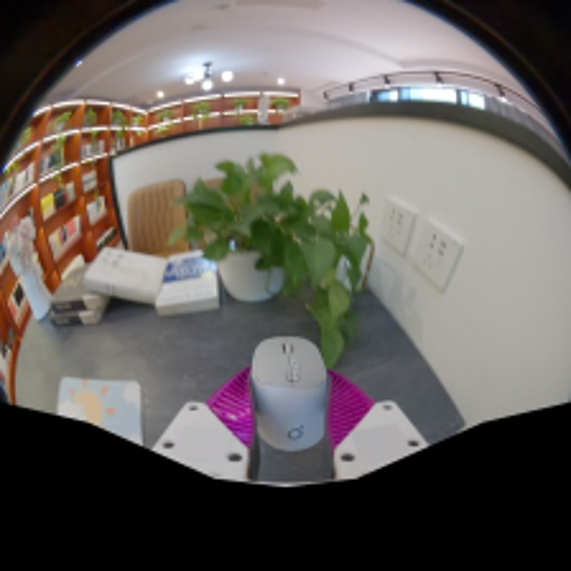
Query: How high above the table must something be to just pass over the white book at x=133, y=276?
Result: It reaches 103 mm.
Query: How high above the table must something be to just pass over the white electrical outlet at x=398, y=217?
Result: It reaches 213 mm.
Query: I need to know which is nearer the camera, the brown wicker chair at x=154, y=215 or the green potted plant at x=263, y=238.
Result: The green potted plant is nearer.
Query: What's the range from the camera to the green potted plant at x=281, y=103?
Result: 3330 mm.
